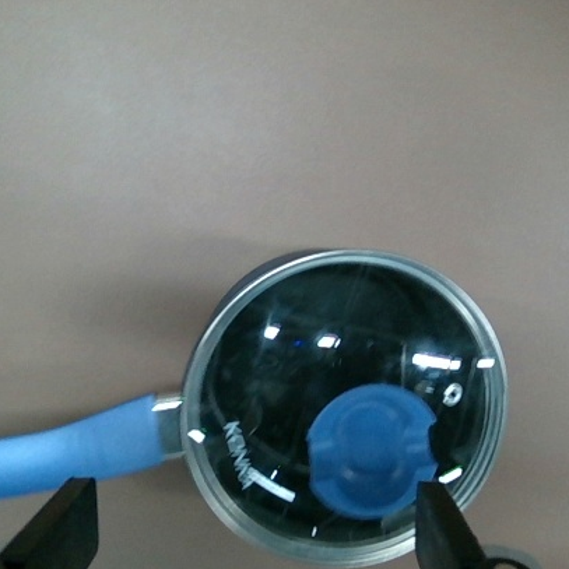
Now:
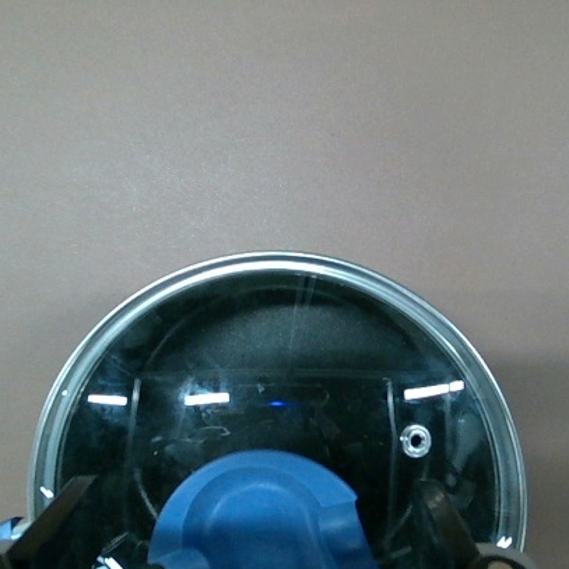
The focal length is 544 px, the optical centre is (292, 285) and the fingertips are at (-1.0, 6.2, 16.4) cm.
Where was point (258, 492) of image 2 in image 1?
[372, 409]
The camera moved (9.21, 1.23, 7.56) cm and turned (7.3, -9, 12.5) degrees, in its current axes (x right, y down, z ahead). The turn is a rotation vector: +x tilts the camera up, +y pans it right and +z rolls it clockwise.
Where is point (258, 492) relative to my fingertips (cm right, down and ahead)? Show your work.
In image 1: (372, 409)
Lens distortion: small
With the camera's turn undone = (372, 409) rotated by (-7.3, 9, -12.5) degrees = (502, 459)
Disparity in x = 502 − 258 = 244 px
Pixels from centre = 502 − 292 = 210 px
Depth = (focal length × move right − pixels from centre × move ahead) / disparity = (544 × 9.21 − 210 × 7.56) / 244 = (5010.24 − 1587.6) / 244 = 3422.64 / 244 = 14.0 cm
Right of the camera = (x − centre x) × depth / focal length = (258 − 292) × 14.0 / 544 = -0.9 cm
Down from the camera = (y − centre y) × depth / focal length = (492 − 285) × 14.0 / 544 = 5.3 cm
Offset = (right, down, depth) − fingertips = (-0.9, 5.3, 14.0) − (-1.0, 6.2, 16.4) = (0.1, -0.9, -2.4) cm
If I closed now, would that point be between the fingertips? maybe
